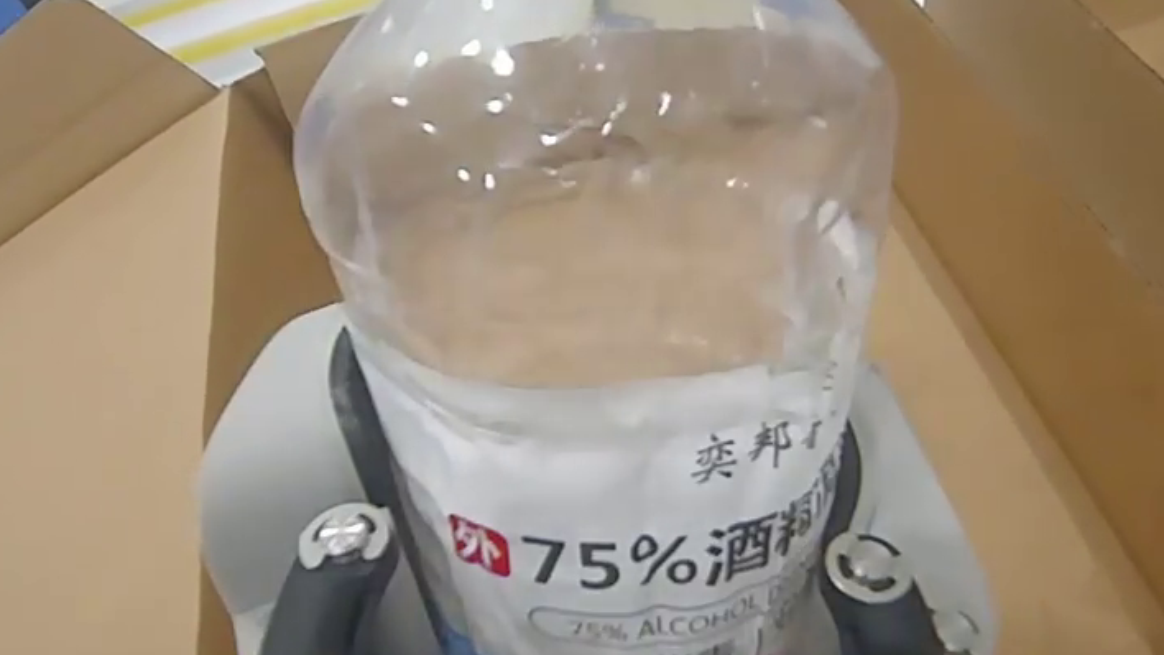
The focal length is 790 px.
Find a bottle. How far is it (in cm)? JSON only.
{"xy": [595, 167], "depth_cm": 6.9}
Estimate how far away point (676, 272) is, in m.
0.072
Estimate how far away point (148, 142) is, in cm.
27.4
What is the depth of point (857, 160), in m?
0.078
